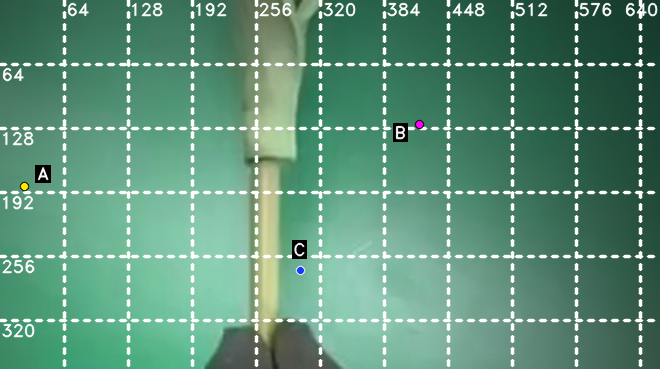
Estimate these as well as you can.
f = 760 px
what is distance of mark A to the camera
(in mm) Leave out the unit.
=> 172
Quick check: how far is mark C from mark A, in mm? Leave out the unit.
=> 70
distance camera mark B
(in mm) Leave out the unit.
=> 176
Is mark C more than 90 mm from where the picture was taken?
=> yes
